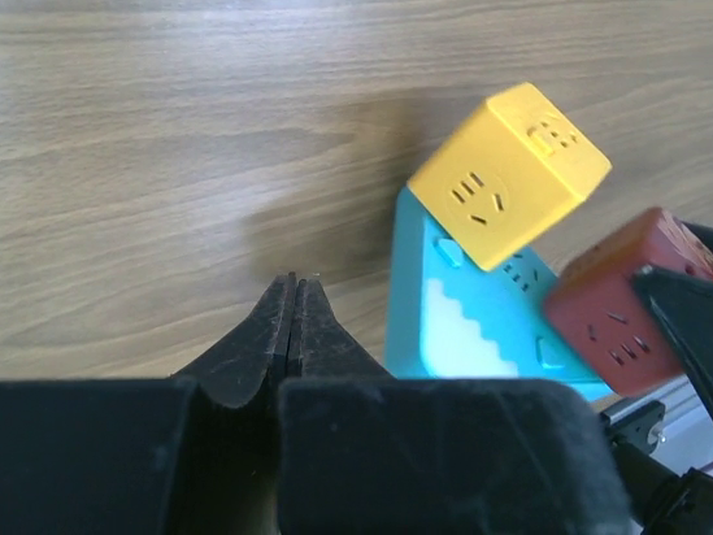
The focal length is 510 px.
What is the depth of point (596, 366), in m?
0.22
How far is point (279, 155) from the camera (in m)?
0.26
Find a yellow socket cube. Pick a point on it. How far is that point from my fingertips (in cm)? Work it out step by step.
Where the fingertips would meet: at (298, 286), depth ≈ 14.9 cm
Yellow socket cube: at (517, 168), depth ≈ 21.1 cm
Forward = object depth - fingertip depth = 21.1 - 14.9 = 6.2 cm
Right of the fingertips ≈ 8.9 cm
Down from the fingertips ≈ -4.2 cm
Total distance = sqrt(forward^2 + right^2 + down^2) = sqrt(6.2^2 + 8.9^2 + (-4.2)^2) = 11.6 cm
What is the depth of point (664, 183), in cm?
44.1
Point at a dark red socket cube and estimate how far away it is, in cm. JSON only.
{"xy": [592, 307], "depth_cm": 21.4}
